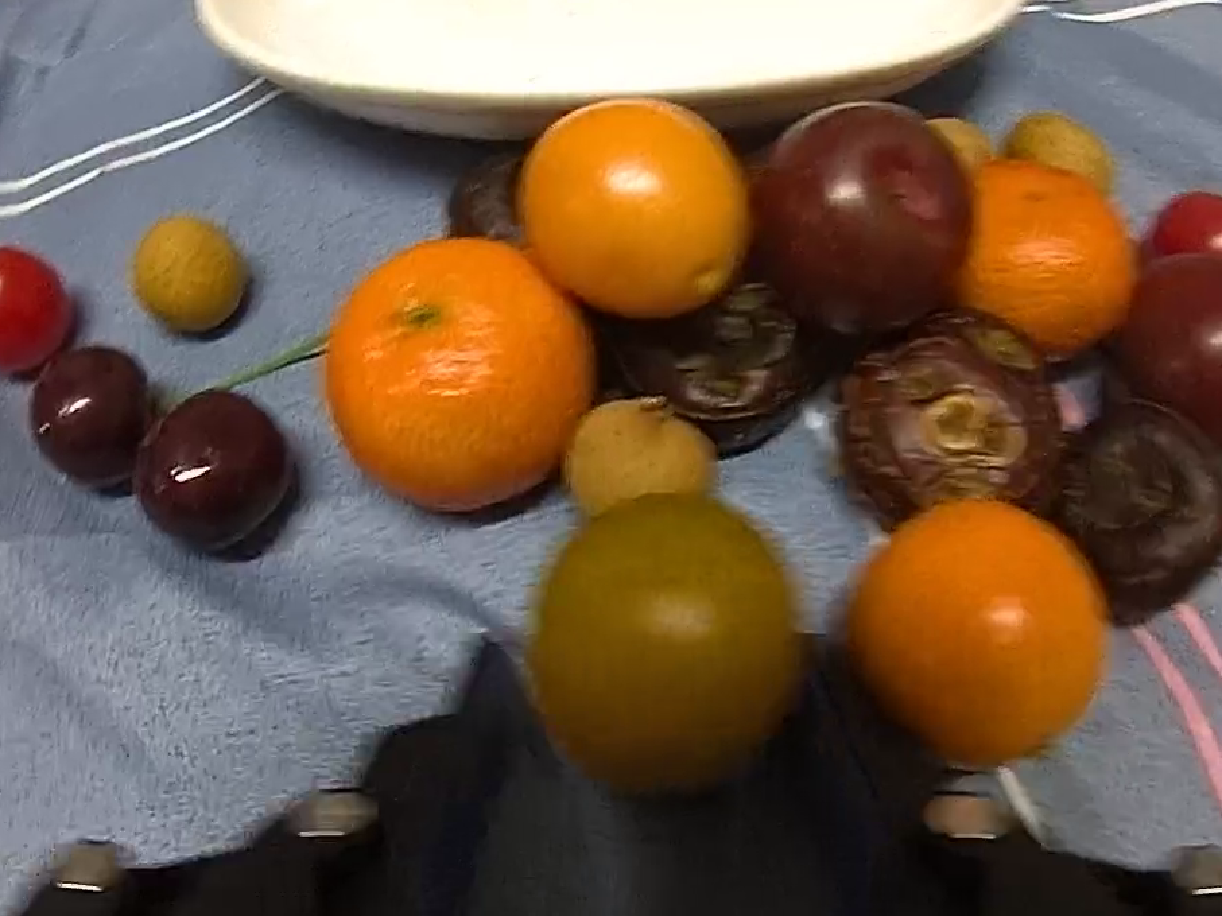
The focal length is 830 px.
(1) what is distance between the orange at column 454, row 358 and the small tan fruit at column 627, row 450
I need it in cm.
Solution: 2.9 centimetres
(2) Depth estimate for the small tan fruit at column 627, row 450, please. I need it in cm.
Solution: 12.4 centimetres
(3) Which object has the greater depth, the red cherry tomato at column 14, row 303 or the orange at column 454, row 358?
Solution: the red cherry tomato
(4) How wide does the orange at column 454, row 358 measure? I need it in cm.
Solution: 4.2 centimetres
